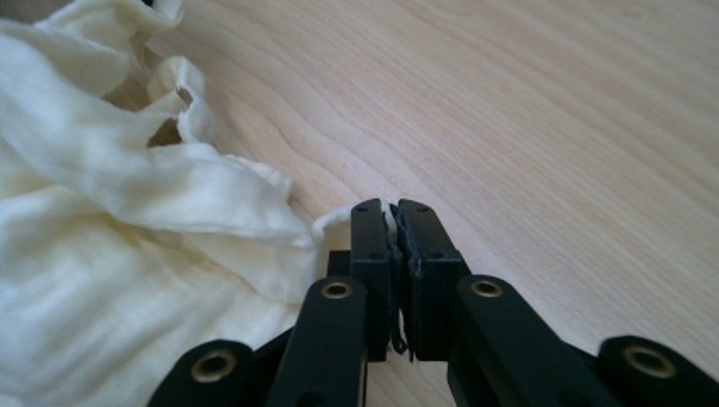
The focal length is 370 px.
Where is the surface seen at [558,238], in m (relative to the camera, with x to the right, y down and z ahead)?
(0.073, 0.013, 0.134)

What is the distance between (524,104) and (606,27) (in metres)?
0.076

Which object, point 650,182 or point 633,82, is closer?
point 650,182

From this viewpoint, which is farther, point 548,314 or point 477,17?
point 477,17

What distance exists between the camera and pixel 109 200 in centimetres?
9.1

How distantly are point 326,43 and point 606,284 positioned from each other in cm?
16.8

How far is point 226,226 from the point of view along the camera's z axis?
94mm

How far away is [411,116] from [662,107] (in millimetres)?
111

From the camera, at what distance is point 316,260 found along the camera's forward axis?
0.104 metres

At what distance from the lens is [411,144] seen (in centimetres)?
15.8

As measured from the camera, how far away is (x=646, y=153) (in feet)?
0.495

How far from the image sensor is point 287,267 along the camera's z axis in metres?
0.101

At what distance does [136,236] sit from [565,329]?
136 mm

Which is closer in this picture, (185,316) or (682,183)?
(185,316)

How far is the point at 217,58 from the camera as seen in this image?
194 millimetres

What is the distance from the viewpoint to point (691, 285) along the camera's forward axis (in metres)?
0.123

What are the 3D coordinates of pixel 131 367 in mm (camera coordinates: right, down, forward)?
(-56, 40, 90)

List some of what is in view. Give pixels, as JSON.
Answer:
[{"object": "cloth", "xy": [102, 280]}]
